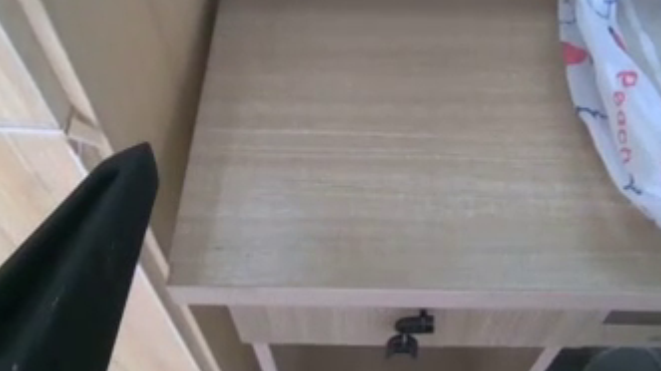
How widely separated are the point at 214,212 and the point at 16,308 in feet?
1.215

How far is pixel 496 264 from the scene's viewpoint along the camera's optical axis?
0.435 m

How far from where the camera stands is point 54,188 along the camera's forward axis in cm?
41.4

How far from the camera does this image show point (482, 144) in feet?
1.610

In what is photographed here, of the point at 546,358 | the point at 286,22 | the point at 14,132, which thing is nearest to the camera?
the point at 14,132

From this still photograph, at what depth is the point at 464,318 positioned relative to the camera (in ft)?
1.633

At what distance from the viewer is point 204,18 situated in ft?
1.881

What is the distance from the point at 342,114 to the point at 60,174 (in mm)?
206

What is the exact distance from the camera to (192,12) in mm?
544

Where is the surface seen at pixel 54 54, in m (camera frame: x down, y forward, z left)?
(-0.066, 0.340, 0.140)

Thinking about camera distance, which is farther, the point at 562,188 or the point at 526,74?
the point at 526,74

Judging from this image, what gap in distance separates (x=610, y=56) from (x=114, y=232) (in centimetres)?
41.5

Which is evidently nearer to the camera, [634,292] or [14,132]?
[14,132]

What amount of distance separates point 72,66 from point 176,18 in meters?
0.172

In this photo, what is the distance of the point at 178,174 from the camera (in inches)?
20.61

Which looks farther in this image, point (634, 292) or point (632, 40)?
point (632, 40)

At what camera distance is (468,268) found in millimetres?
434

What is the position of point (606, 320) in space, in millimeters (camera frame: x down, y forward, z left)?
(102, 498, -207)

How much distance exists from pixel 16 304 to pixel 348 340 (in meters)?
0.450

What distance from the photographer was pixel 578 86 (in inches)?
19.08

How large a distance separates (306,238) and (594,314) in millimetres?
220

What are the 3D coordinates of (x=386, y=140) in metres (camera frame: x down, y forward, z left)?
(-0.032, 0.494, -0.040)

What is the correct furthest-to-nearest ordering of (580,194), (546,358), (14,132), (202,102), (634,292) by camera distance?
(546,358)
(202,102)
(580,194)
(634,292)
(14,132)
